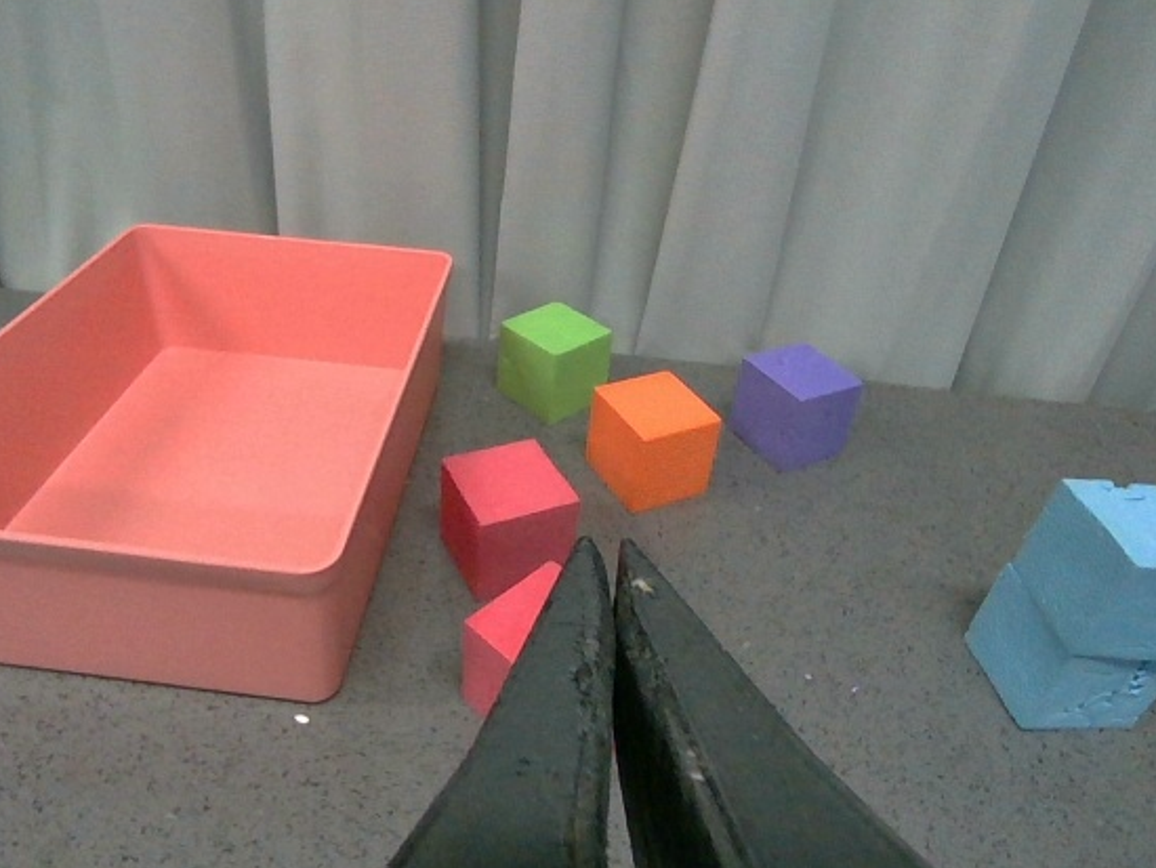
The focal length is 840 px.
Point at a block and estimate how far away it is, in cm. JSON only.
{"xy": [654, 434], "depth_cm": 51.3}
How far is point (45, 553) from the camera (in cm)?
35.2
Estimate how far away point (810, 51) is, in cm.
56.5
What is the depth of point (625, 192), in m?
0.660
